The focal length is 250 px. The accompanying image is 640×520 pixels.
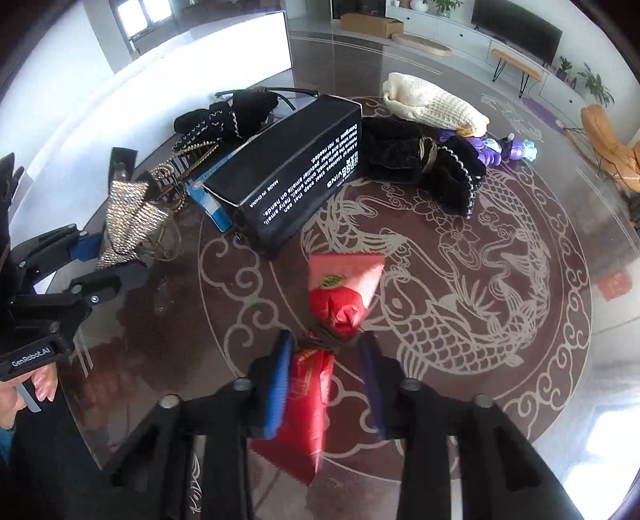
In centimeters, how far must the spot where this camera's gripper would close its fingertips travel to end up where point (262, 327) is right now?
3.7

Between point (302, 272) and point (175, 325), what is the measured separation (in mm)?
92

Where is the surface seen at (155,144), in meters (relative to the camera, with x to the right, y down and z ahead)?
(-0.201, -0.155, 0.210)

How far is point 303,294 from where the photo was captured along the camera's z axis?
14.0 centimetres

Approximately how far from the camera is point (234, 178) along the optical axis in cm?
10.2

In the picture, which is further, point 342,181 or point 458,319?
point 342,181

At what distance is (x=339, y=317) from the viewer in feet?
0.367

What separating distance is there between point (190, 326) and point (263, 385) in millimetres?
84

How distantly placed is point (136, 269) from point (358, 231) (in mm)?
142

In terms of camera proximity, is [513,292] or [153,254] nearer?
[513,292]

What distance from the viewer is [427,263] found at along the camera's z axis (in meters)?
0.142

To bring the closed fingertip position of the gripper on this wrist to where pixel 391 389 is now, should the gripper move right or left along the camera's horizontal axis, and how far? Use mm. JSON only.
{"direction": "right", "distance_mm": 23}

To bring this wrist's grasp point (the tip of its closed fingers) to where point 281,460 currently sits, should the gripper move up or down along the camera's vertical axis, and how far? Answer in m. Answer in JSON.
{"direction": "down", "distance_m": 0.045}

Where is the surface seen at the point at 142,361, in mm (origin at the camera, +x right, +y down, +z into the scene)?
(-127, 60, 130)

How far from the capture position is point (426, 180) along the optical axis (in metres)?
0.154

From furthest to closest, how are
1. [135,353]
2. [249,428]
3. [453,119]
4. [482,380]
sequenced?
[453,119], [135,353], [482,380], [249,428]

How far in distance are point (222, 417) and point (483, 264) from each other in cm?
16.4

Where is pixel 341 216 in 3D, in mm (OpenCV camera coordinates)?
(11, -38, 158)

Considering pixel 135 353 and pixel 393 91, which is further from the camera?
pixel 393 91

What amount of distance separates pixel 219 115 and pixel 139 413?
249 millimetres

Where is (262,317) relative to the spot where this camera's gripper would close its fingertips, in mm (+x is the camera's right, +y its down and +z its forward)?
(-36, -12, 7)

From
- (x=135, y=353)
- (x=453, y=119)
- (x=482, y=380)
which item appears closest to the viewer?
(x=482, y=380)

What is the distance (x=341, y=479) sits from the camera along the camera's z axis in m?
0.099

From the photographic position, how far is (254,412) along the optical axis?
0.071 metres

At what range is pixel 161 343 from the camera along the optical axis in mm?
134

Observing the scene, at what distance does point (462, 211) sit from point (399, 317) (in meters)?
0.085

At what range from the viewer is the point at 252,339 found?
0.132 meters
